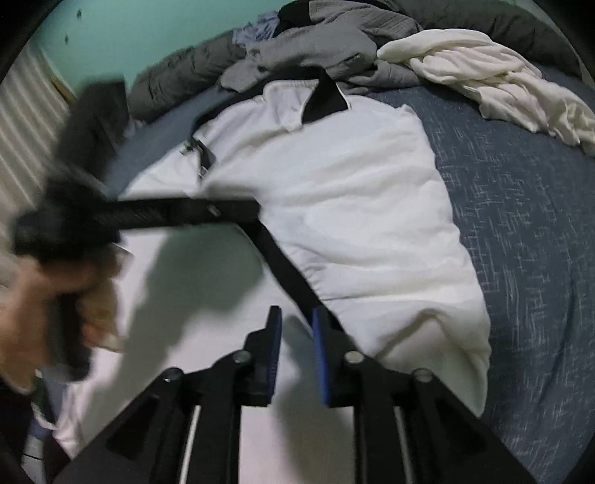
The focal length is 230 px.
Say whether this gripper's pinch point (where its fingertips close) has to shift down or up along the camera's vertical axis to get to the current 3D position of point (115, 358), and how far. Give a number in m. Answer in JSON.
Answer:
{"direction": "down", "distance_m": 0.073}

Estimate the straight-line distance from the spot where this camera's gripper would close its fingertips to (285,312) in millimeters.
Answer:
11

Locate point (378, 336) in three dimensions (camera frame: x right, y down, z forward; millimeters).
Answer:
(40, 40, 104)

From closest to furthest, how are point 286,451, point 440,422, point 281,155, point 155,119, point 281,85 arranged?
point 440,422 < point 286,451 < point 281,155 < point 281,85 < point 155,119

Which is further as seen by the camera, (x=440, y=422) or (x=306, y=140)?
(x=306, y=140)

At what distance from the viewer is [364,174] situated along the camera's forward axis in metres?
0.15

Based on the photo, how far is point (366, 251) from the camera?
126 mm

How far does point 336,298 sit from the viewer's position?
0.12 meters

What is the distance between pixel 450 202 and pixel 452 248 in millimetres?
37

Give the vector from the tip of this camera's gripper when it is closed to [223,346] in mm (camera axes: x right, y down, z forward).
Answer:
(-50, 23, 8)

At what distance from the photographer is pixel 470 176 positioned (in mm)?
133

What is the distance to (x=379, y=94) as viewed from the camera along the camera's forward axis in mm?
232

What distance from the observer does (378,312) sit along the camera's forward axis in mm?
109

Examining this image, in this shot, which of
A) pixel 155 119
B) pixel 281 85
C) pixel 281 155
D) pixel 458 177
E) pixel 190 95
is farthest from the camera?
pixel 155 119

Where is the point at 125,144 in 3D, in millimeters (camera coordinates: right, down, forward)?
(-839, -545, 780)

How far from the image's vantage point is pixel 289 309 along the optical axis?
13.7 cm

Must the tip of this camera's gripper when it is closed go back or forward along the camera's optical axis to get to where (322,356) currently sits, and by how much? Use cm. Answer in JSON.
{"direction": "back", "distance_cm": 4.8}

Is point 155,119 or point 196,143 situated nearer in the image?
point 196,143

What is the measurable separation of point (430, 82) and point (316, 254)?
31.4cm

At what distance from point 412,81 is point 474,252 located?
0.867ft

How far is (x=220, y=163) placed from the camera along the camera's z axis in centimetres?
22.7

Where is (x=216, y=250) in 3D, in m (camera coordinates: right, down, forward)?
(-0.066, -0.005, 0.180)

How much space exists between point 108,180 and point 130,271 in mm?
640

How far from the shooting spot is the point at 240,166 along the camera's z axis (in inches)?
8.42

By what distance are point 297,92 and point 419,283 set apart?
26.4 centimetres

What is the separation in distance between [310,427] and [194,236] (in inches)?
7.15

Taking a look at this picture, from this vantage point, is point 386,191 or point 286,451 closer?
point 286,451
